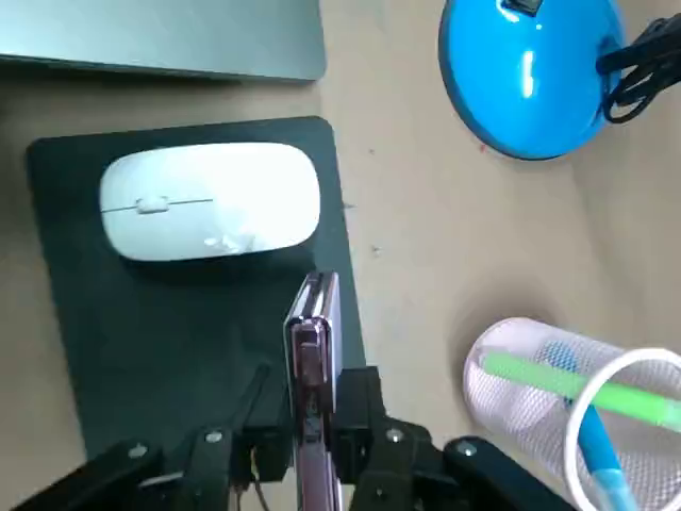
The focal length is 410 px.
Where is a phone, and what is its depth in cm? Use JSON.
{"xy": [313, 338], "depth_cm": 11.6}
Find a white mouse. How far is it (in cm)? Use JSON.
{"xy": [212, 199], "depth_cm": 20.9}
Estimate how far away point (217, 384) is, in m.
0.238
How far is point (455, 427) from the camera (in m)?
0.281
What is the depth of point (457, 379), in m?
0.279
